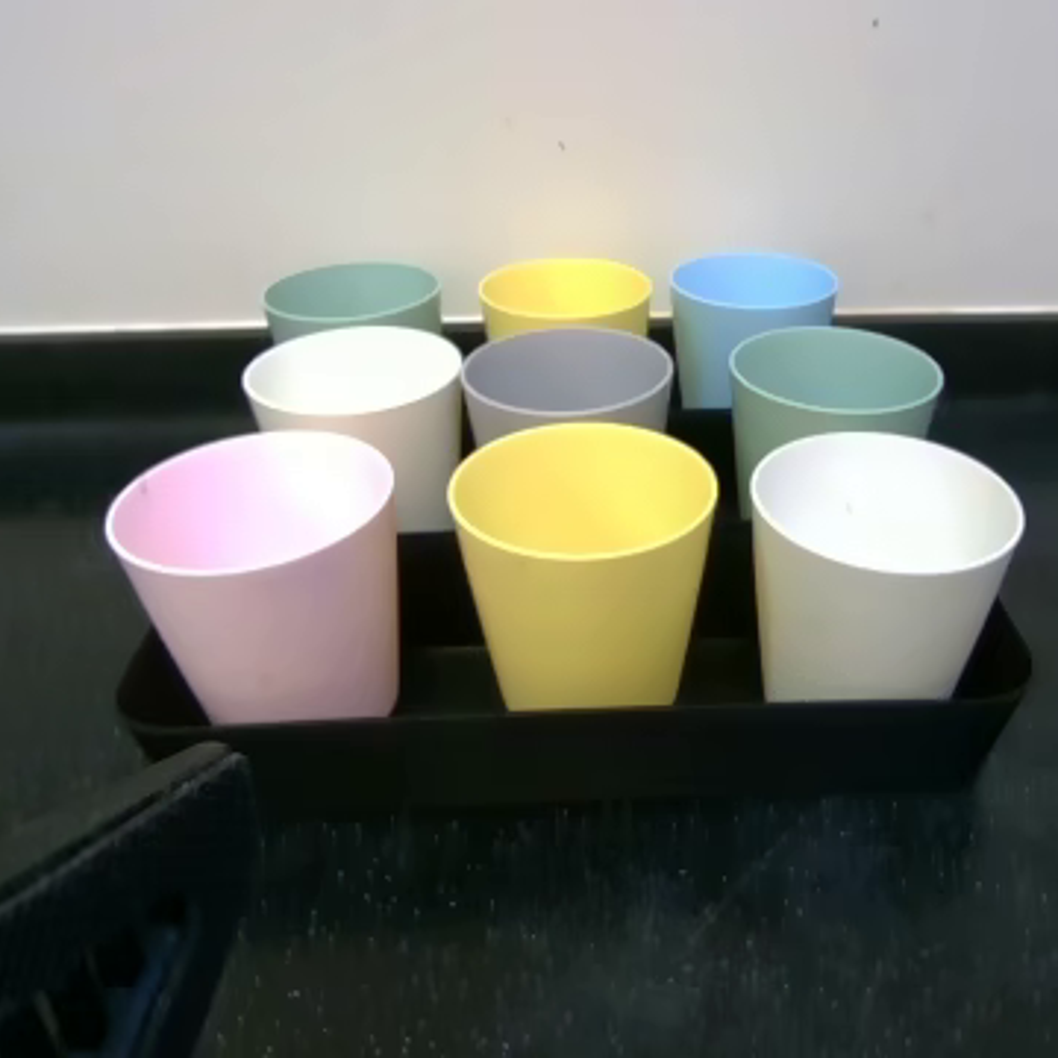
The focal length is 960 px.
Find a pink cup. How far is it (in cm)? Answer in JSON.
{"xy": [251, 530], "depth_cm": 29.5}
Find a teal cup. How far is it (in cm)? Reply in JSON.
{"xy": [827, 380], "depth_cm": 36.1}
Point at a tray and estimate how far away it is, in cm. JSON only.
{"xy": [454, 750], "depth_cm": 26.3}
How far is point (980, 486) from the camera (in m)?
0.273
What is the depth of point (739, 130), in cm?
43.1
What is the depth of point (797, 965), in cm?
23.8
